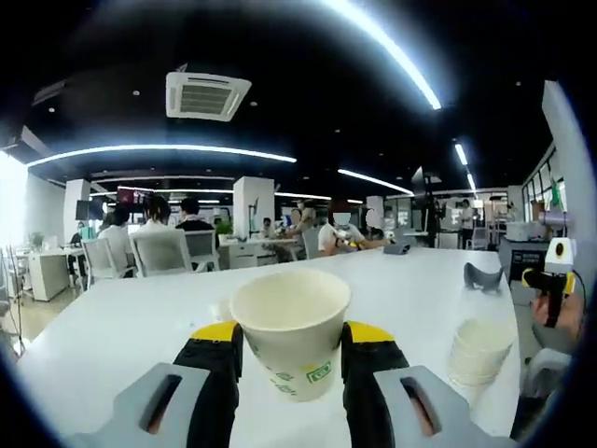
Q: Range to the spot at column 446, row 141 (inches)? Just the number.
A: 108.4
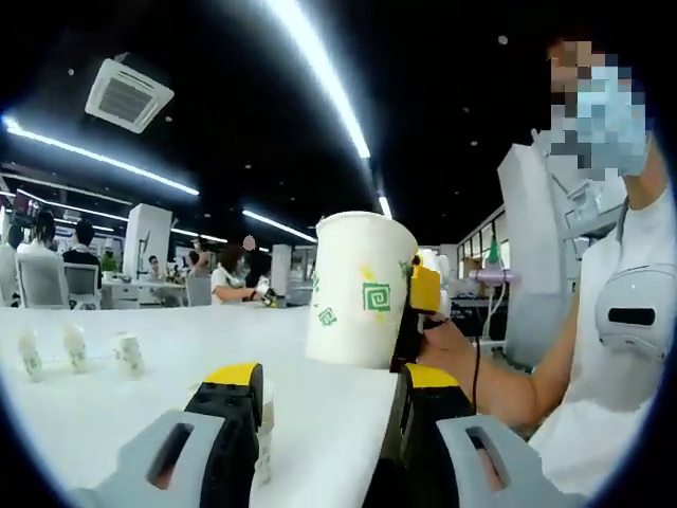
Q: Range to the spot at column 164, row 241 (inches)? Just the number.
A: 172.8
